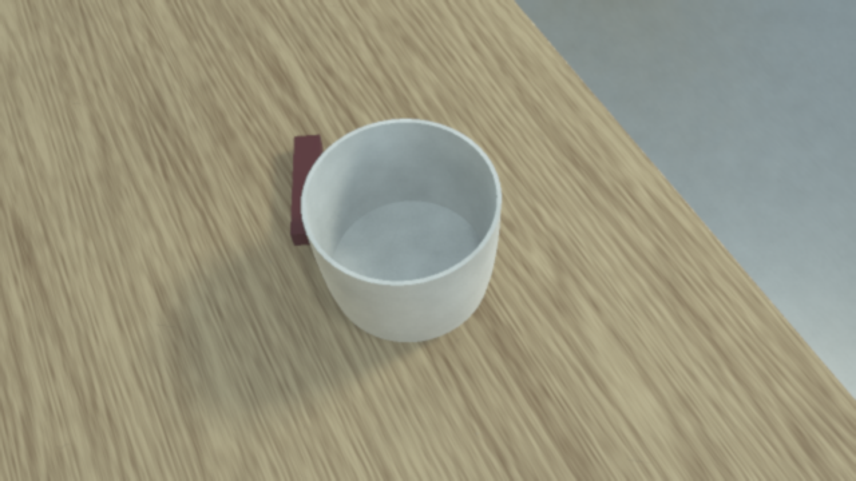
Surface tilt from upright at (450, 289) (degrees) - 1 degree
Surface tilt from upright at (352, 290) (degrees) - 1 degree
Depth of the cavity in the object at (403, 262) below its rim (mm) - 66 millimeters
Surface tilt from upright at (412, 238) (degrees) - 90 degrees
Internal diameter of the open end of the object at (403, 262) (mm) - 90 millimeters
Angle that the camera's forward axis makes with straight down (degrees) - 31 degrees
